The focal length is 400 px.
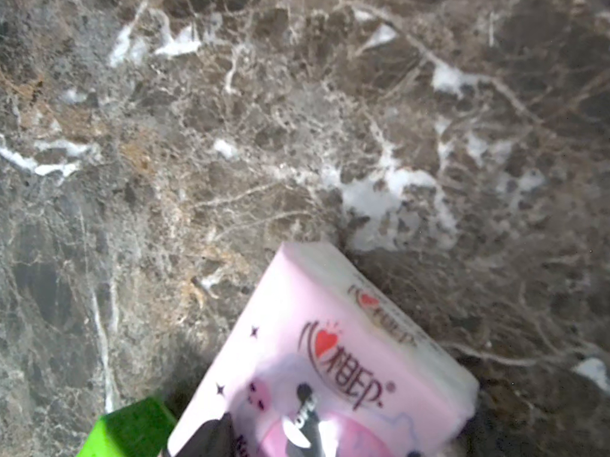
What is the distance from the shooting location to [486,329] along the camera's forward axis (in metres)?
0.10

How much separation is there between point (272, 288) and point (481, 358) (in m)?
0.06

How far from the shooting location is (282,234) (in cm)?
12.6

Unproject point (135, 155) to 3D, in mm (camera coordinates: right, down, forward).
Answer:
(-62, -26, 155)

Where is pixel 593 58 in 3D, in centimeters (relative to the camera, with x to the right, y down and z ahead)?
(6.8, -3.7, 8.6)

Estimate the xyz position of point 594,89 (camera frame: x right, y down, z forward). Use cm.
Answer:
(6.8, -3.0, 8.6)

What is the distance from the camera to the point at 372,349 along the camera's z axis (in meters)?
0.08

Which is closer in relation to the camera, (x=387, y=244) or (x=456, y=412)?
(x=456, y=412)

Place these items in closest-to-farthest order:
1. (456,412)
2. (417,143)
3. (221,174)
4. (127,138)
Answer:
1. (456,412)
2. (417,143)
3. (221,174)
4. (127,138)

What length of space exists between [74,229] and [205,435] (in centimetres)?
11.4

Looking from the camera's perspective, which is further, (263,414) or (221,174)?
(221,174)

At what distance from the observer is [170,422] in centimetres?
13.4

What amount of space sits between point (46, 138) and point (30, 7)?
5.7 centimetres

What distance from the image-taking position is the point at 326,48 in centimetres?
11.9

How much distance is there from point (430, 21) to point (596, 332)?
8.3 centimetres

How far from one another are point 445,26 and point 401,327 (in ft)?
0.24

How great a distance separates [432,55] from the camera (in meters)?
0.10

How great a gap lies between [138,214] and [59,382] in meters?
0.07

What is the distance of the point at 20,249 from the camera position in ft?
0.61

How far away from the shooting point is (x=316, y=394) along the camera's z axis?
0.287 ft

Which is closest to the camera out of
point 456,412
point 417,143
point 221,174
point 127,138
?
point 456,412

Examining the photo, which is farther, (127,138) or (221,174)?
(127,138)

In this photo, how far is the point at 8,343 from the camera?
189 millimetres
